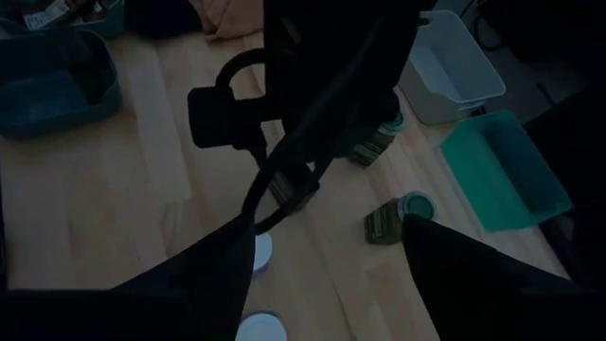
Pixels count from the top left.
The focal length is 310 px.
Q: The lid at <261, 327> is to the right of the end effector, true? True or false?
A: False.
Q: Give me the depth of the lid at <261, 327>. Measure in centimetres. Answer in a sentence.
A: It's 26.2 cm away.
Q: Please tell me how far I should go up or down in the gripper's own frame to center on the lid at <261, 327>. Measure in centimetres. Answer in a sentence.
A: It's 16.0 cm down.
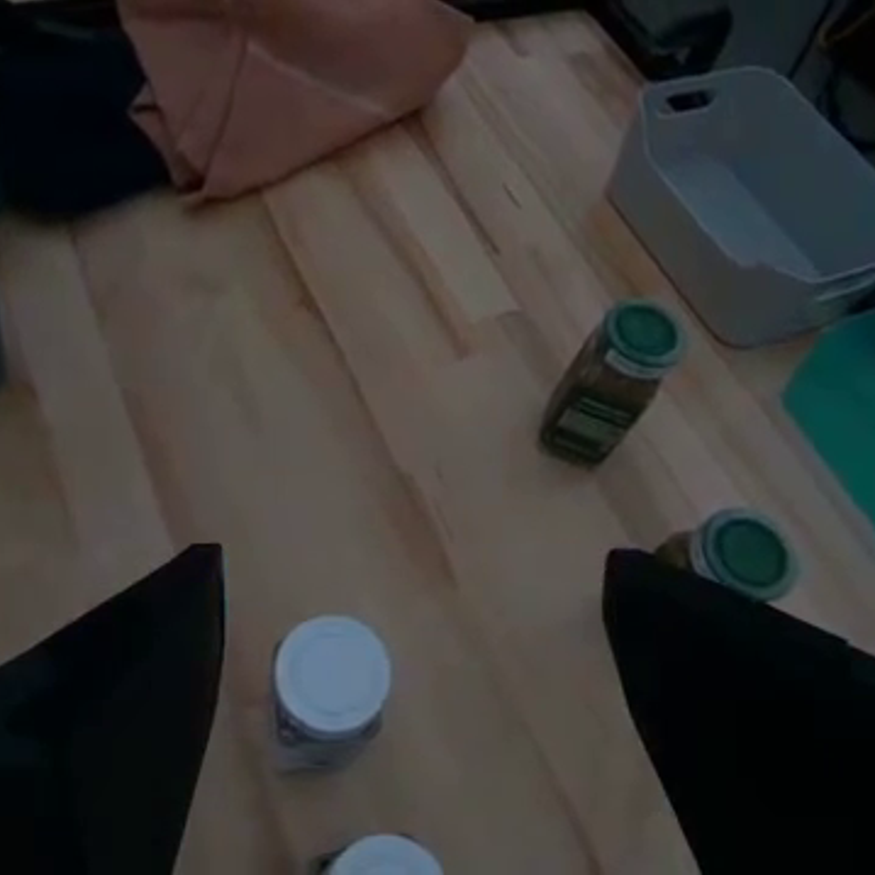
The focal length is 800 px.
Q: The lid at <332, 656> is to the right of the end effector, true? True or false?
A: False.
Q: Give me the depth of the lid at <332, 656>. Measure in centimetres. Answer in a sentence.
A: It's 30.7 cm away.
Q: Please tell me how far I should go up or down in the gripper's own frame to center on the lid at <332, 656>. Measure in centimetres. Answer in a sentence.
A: It's 13.0 cm down.
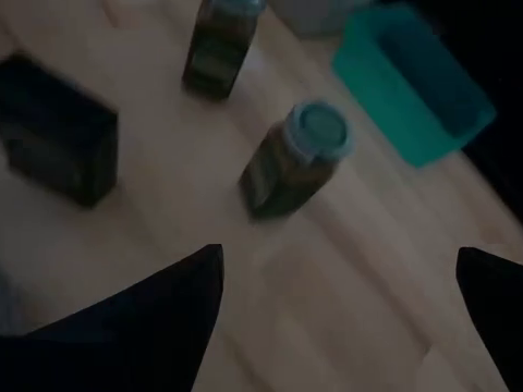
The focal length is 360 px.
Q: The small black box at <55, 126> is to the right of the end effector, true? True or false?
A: False.
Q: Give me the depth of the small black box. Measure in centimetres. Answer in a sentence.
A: It's 17.3 cm away.
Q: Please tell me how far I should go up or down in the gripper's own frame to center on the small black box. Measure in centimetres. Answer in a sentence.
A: It's 2.8 cm up.
